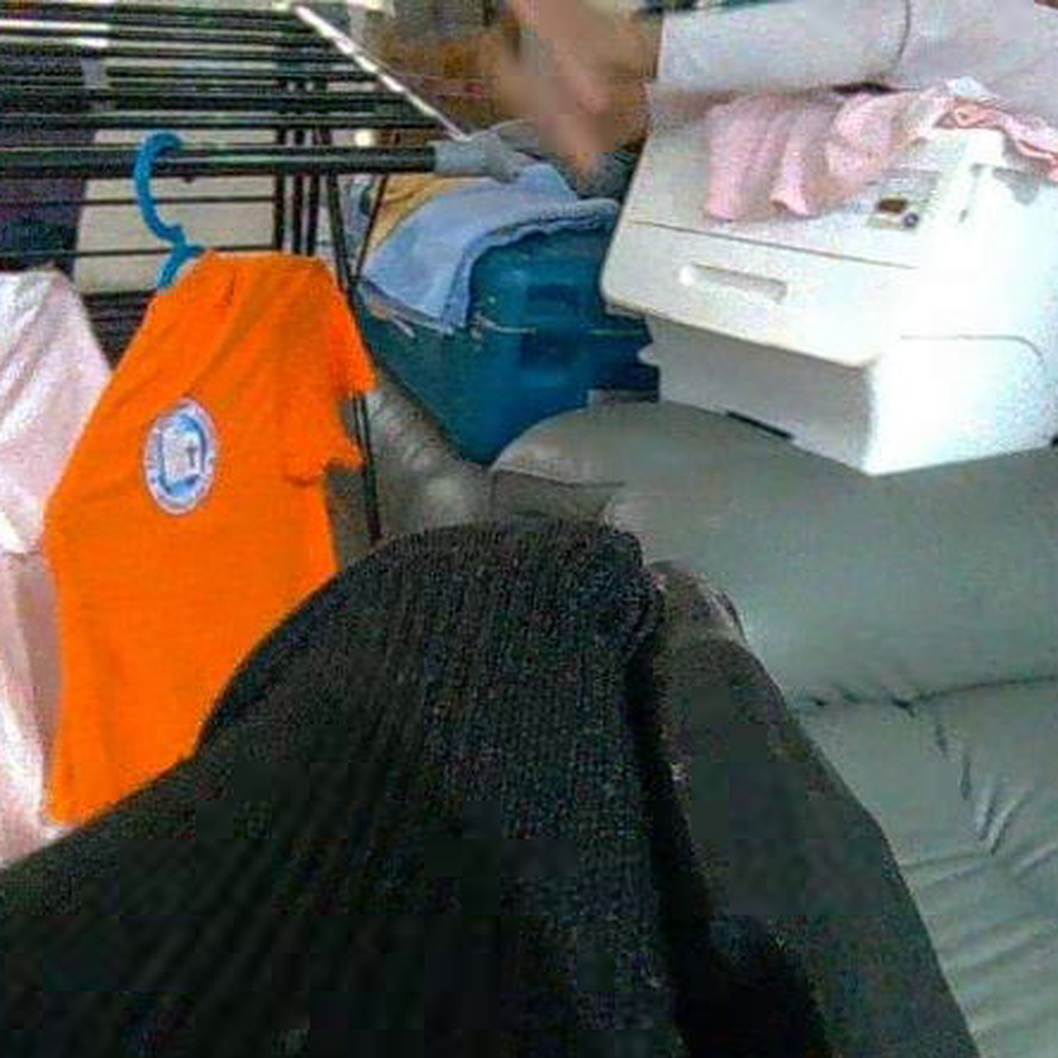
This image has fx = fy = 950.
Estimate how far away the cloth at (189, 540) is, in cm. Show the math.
Actual size ≈ 45.3 cm
Opposite edges: (54, 811), (326, 267)
Apparent size = sqrt((326 - 54)^2 + (811 - 267)^2) = 608 px
Distance from the camera = focal length * actual size / apparent size = 950 * 45.3 / 608 = 70.8 cm
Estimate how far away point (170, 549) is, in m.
0.636
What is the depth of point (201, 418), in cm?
64.1
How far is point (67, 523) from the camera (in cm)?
55.2
